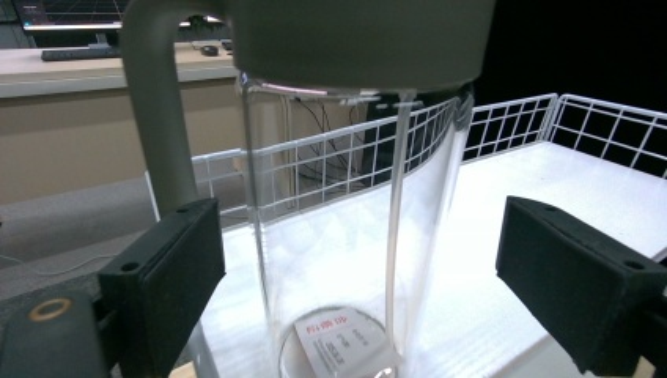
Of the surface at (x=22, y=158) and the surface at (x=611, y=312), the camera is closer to the surface at (x=611, y=312).
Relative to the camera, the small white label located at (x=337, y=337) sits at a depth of 4 in.
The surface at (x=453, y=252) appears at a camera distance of 8 in.
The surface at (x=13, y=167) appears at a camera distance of 44 in.
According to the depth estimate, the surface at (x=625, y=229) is 9 in from the camera.
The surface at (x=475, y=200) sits 10 in from the camera.
